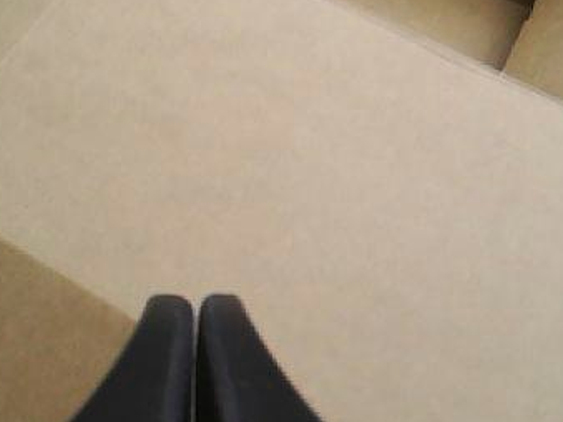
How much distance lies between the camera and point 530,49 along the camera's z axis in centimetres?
50.5

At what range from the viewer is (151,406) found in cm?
8.8

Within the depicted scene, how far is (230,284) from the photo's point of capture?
30.6 cm

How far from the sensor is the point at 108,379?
0.305 feet

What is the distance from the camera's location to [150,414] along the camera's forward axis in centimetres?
8.6

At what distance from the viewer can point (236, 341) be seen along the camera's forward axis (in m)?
0.104

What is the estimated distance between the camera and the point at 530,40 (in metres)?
0.512

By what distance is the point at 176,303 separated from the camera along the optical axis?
11.4 cm
